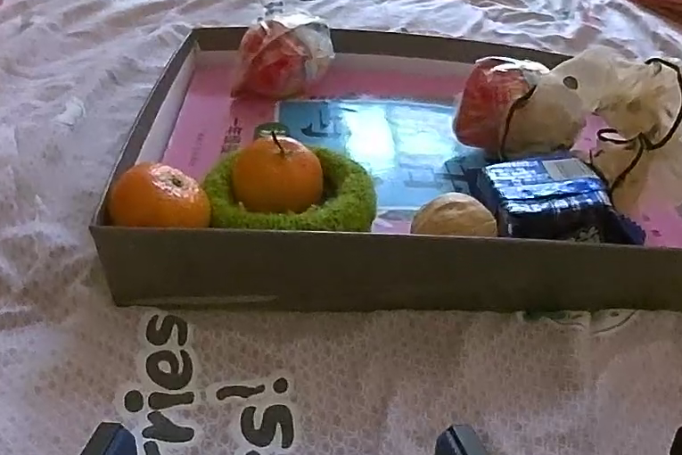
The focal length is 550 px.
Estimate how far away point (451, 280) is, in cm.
19.9
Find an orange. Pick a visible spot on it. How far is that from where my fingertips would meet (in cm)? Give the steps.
Where the fingertips would meet: at (290, 433), depth ≈ 13.1 cm
Orange: at (148, 195), depth ≈ 19.7 cm
Forward = object depth − fingertip depth = 19.7 − 13.1 = 6.6 cm
Right of the fingertips ≈ -5.3 cm
Down from the fingertips ≈ -7.0 cm
Distance = √(forward² + right² + down²) = √(6.6² + (-5.3)² + (-7.0)²) = 11.0 cm
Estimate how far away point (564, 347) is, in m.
0.19
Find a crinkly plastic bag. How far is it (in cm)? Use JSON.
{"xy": [287, 54], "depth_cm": 29.8}
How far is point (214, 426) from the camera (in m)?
0.17
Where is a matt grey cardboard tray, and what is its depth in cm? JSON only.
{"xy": [153, 268], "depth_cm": 19.9}
